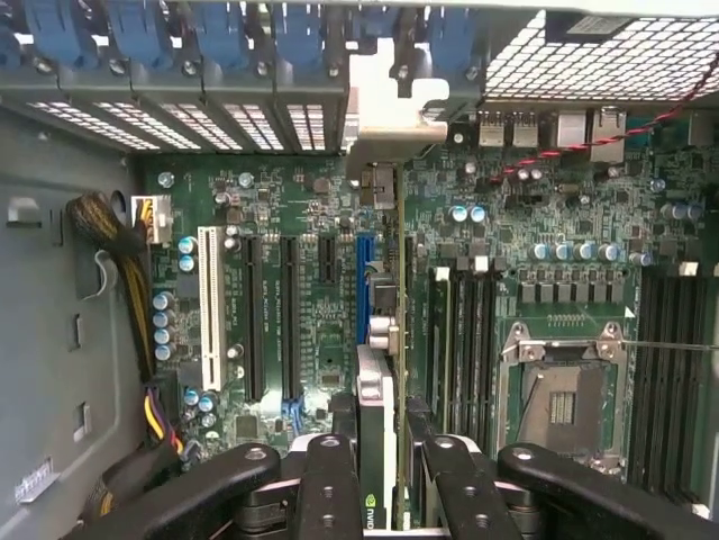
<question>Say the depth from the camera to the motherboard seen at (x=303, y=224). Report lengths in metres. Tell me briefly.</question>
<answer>Somewhere near 0.240 m.</answer>
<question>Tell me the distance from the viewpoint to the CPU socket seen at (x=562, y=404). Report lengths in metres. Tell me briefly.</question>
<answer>Estimated at 0.258 m.</answer>
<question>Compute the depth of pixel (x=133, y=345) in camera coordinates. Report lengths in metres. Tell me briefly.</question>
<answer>Somewhere near 0.231 m.</answer>
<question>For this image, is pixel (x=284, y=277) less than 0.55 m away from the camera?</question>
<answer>Yes.</answer>
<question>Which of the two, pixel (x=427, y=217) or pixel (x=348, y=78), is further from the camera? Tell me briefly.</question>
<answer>Pixel (x=427, y=217).</answer>
